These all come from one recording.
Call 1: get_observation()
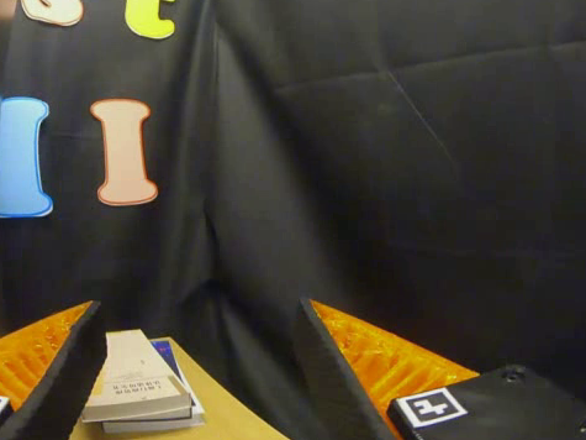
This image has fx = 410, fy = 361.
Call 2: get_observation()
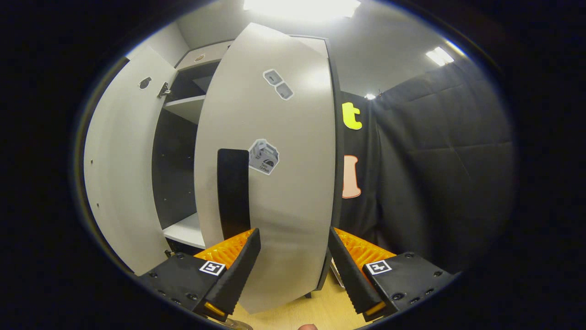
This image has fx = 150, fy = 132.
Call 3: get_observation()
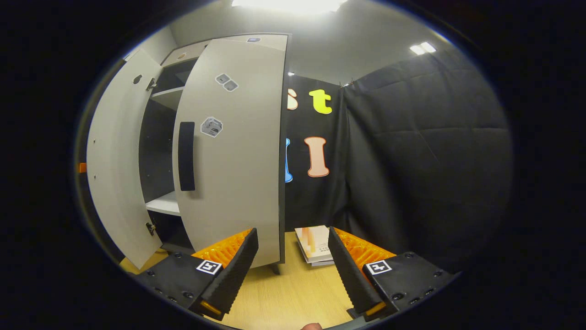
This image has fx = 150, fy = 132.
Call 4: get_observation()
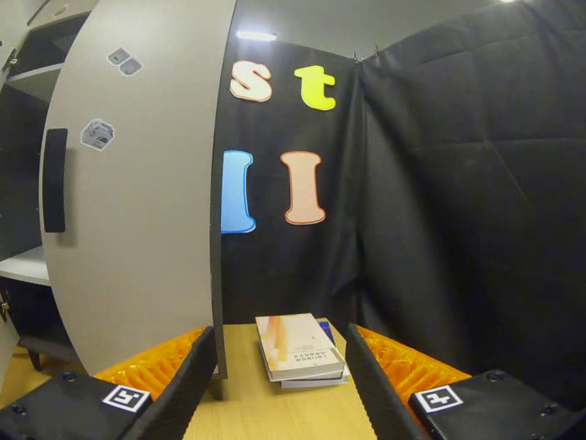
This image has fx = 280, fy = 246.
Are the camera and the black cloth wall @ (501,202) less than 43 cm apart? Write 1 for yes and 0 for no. 0
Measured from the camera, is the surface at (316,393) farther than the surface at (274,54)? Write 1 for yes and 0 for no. 0
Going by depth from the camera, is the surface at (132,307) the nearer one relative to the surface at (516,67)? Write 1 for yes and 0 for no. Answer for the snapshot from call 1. 0
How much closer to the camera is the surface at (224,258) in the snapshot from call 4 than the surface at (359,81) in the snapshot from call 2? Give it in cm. 37.4 cm
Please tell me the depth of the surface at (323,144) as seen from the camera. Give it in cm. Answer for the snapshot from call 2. approx. 26.9 cm
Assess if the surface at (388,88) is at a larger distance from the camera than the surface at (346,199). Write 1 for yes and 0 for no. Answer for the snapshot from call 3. 0
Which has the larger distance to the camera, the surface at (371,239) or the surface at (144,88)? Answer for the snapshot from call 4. the surface at (371,239)
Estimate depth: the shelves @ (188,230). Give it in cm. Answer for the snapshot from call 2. approx. 36.3 cm
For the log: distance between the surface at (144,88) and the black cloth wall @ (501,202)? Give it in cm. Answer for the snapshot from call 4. approx. 85.4 cm
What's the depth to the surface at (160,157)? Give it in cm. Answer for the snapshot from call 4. approx. 33.1 cm
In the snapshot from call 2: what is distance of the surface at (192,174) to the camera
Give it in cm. approx. 53.1 cm
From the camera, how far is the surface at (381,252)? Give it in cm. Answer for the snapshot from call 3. approx. 8.1 cm
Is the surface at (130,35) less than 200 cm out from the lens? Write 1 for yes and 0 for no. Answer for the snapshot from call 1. 1
